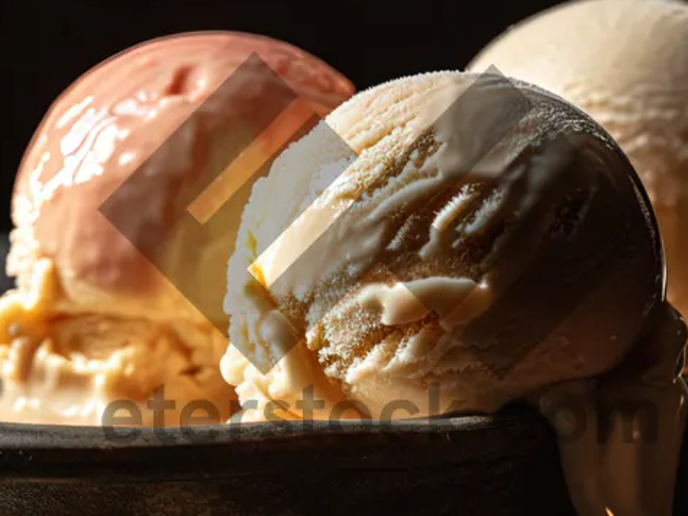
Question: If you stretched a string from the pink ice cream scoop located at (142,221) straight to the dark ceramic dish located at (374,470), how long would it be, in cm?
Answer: 7.6 centimeters

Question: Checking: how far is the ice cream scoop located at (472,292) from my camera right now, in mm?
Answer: 404 millimeters

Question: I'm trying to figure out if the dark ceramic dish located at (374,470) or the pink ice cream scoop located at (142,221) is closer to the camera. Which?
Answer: the dark ceramic dish

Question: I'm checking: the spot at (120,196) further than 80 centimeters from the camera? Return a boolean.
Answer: false

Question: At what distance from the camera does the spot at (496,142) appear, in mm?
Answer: 414 millimeters

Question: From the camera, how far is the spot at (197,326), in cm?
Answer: 44.7 centimeters

